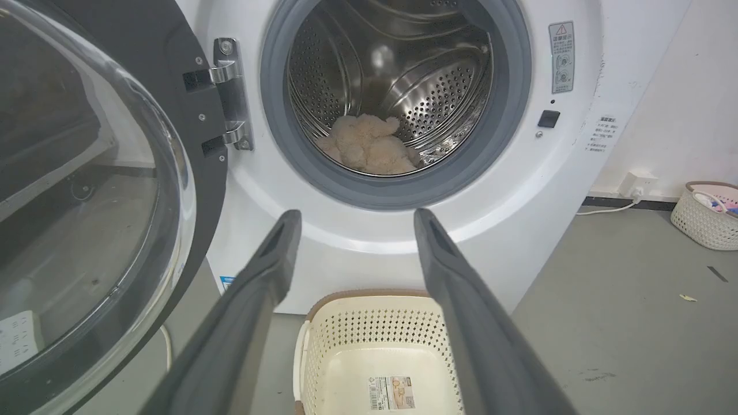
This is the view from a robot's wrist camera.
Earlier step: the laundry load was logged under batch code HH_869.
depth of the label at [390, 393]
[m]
Roughly 0.510m from the viewpoint.
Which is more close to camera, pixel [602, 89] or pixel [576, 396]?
Should be pixel [602, 89].
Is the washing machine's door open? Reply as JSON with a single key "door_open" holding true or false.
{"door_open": true}
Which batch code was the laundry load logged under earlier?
The laundry load was logged under batch code HH_869.
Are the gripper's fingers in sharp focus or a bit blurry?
The gripper's fingers look a bit blurry.
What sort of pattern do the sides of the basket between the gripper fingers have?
Rows of small holes
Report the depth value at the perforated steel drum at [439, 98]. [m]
I'd say 0.723m.
